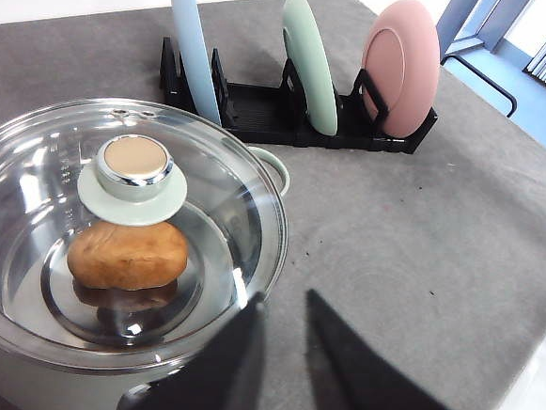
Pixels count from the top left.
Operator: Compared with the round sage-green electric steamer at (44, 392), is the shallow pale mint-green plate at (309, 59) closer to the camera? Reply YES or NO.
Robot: NO.
